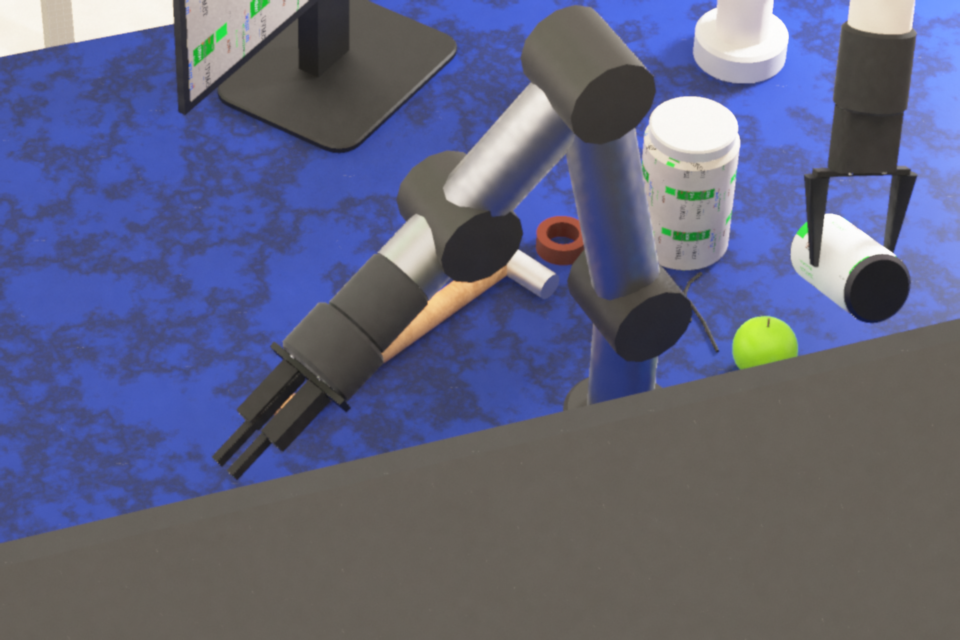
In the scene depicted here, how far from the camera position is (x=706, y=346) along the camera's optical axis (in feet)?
9.03

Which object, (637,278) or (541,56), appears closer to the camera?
(541,56)

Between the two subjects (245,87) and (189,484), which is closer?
(189,484)

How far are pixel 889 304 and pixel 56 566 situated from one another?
0.99 m

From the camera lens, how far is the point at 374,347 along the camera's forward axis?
243.4cm

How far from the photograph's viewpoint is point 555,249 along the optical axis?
9.241ft

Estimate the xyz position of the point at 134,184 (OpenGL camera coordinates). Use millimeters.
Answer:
(-339, 133, -2896)

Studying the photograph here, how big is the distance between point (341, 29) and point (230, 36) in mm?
232

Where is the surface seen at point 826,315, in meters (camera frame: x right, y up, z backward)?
(0.328, 0.004, -2.789)

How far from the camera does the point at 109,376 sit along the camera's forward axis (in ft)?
8.86

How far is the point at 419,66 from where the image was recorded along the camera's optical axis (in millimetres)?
3027

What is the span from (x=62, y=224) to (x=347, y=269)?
0.28m

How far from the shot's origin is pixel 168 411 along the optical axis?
2.67 metres

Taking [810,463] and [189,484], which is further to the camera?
[189,484]

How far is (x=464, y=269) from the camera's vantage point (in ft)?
8.07

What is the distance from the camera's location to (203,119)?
297.1cm

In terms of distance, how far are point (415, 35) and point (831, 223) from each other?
572 millimetres
